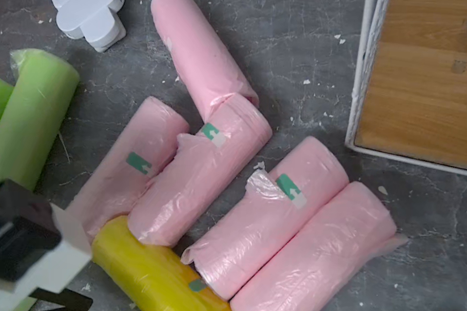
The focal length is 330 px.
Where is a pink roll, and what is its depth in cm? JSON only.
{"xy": [267, 218], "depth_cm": 24.2}
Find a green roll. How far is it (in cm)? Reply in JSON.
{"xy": [46, 86], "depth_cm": 32.5}
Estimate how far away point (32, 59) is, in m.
0.32
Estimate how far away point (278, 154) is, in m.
0.30
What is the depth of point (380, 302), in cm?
25.6
